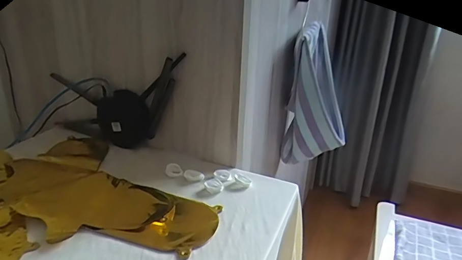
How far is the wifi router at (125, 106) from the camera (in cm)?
73.0
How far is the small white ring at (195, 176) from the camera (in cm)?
64.5
